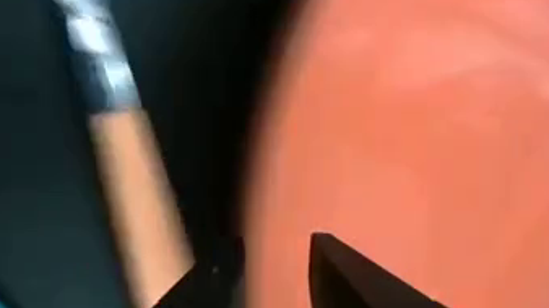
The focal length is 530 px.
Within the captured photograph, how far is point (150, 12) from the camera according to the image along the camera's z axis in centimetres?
13.8

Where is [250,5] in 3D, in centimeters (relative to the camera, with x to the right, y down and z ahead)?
(-0.7, -4.4, 15.8)

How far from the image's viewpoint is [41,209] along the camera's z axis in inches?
5.28

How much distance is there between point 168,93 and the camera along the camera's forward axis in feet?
0.486

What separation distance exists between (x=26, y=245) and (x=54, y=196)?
1.5 centimetres

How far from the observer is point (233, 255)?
0.297 feet

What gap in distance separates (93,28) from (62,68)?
0.013 m

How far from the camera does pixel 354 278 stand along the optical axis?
81 mm

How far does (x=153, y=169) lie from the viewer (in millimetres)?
144

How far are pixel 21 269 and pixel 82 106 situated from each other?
47 millimetres

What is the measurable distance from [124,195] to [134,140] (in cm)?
1.5

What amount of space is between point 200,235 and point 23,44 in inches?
3.14

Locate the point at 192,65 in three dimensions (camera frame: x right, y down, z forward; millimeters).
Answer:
(-24, -25, 151)

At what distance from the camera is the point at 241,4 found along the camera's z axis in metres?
0.155

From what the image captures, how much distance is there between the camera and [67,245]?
14.2 cm

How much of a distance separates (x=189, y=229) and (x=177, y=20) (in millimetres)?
65

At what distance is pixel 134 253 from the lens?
0.471 feet

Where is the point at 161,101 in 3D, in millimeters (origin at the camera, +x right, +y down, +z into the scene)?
(-32, -15, 148)
